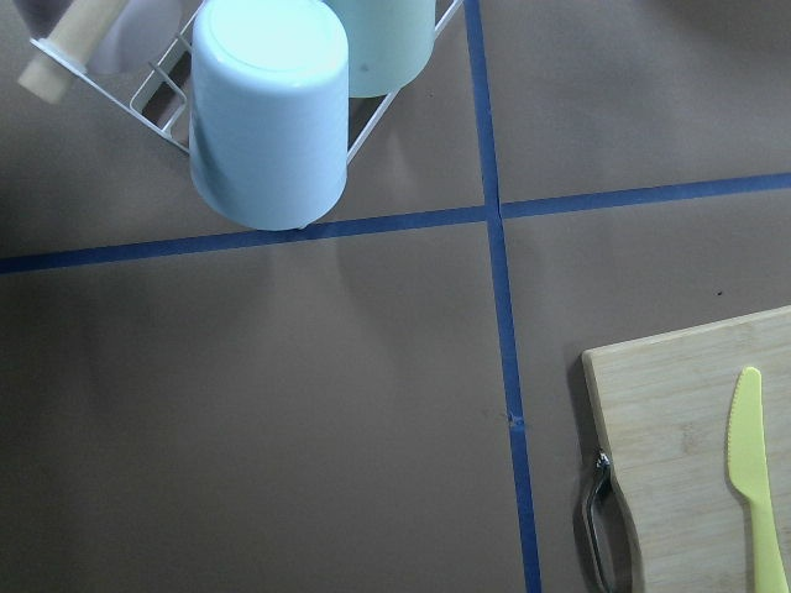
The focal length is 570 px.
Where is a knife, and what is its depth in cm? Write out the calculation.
Location: (748, 472)
Edges: (733, 484), (767, 479)
Size in the image = √((767 - 733)² + (484 - 479)²) = 34 px
Real size ≈ 2.1 cm
Depth = focal length × real size / size in the image = 570 × 2.1 / 34 = 35.2 cm
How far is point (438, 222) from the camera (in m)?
0.366
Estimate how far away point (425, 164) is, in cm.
36.6
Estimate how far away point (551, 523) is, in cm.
36.3
